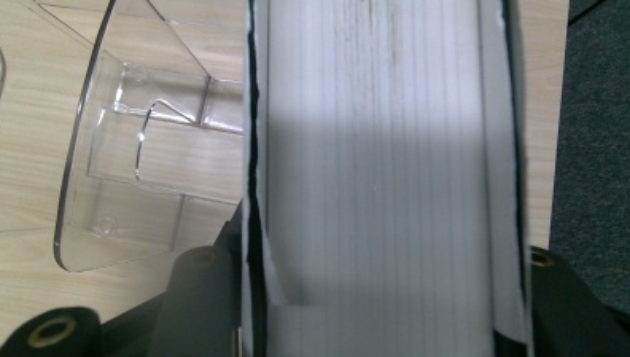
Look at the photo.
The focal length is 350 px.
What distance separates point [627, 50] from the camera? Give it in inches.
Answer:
36.3 inches.
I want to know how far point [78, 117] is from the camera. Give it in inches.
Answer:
5.9 inches.
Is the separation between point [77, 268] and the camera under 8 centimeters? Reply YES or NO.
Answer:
NO.
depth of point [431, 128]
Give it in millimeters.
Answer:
64 millimeters.
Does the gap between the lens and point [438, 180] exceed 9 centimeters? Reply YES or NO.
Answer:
NO.
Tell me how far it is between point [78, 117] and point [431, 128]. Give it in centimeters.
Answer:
15.1 centimeters.
